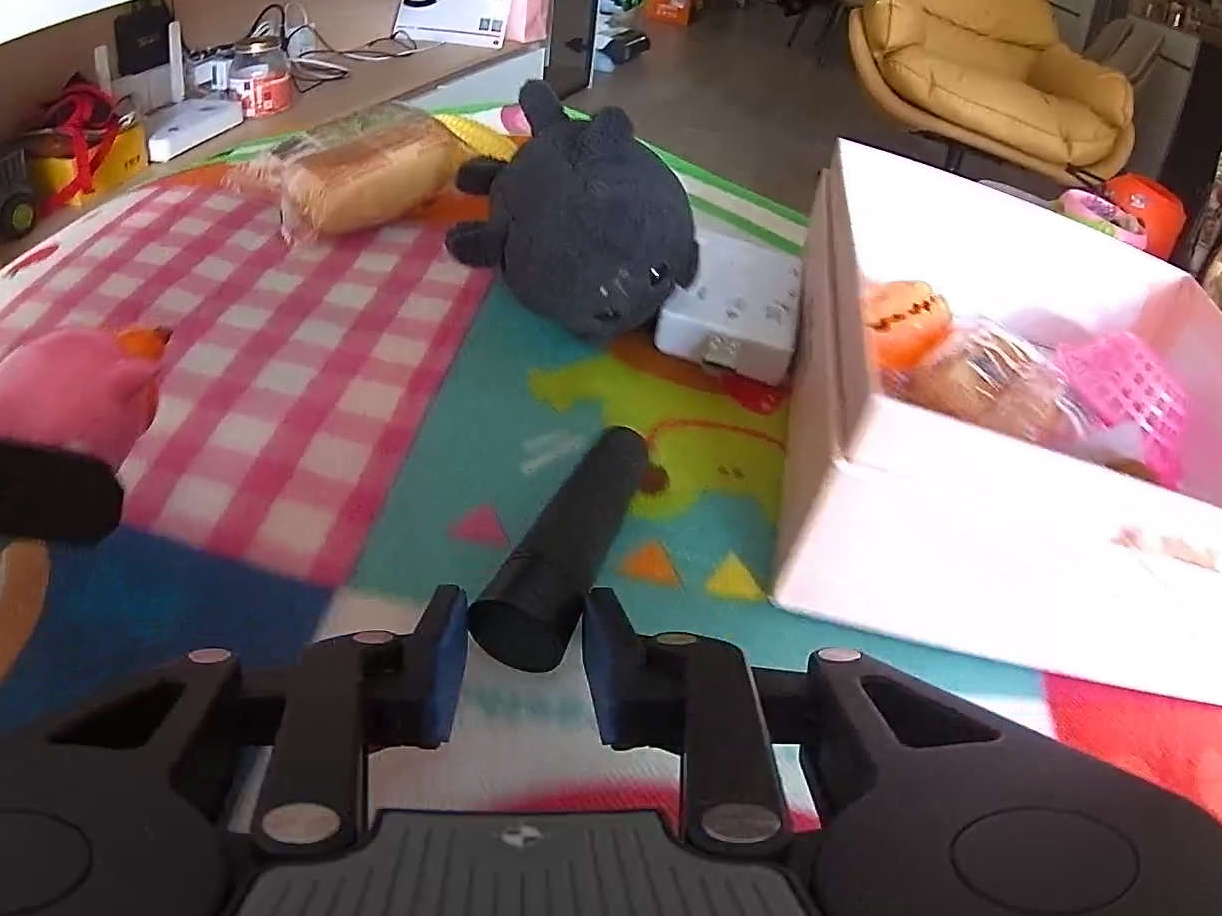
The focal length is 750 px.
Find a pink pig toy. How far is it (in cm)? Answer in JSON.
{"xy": [80, 387], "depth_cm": 13.2}
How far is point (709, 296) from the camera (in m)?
0.262
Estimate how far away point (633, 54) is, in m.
2.766
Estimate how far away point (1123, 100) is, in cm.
119.5
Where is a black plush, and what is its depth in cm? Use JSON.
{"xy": [586, 233], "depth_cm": 22.8}
